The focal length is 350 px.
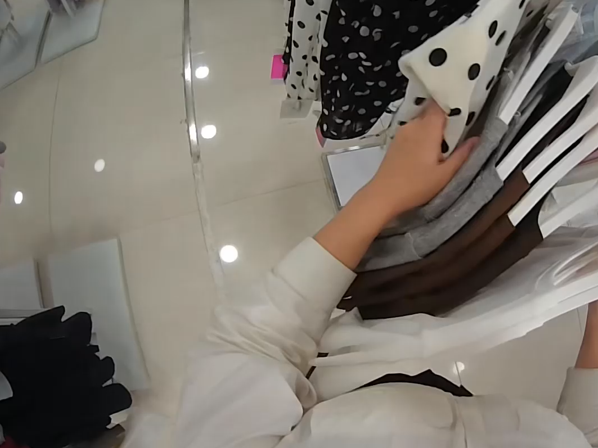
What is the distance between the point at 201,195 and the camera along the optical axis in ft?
4.652

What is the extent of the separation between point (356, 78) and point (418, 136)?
275 millimetres

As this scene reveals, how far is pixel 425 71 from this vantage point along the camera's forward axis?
0.229 m

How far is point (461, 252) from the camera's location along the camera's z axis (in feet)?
0.864

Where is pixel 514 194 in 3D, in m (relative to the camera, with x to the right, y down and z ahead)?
(0.175, -0.025, 0.243)

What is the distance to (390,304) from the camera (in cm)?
33.9

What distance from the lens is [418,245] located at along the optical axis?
286 mm

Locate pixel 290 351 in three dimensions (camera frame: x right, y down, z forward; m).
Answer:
(-0.013, 0.128, 0.334)

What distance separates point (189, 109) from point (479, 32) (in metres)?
1.495

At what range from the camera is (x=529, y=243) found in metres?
0.234

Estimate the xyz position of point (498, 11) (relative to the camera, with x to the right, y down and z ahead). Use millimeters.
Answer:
(141, -164, 192)

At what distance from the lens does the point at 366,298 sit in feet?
1.250

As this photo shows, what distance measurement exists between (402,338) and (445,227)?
100mm

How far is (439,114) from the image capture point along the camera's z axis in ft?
0.874

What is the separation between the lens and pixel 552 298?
0.189 m
